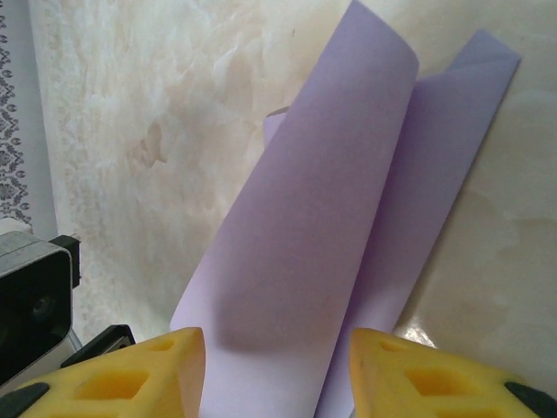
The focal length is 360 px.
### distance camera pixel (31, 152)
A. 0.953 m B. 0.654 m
B.

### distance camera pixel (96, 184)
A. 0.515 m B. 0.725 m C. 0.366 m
C.

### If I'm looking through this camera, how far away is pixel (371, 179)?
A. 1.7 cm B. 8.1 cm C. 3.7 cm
B.

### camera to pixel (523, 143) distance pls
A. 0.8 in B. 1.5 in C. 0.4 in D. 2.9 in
D.

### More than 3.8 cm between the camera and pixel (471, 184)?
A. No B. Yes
B.

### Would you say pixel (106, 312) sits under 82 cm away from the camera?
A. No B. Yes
B.

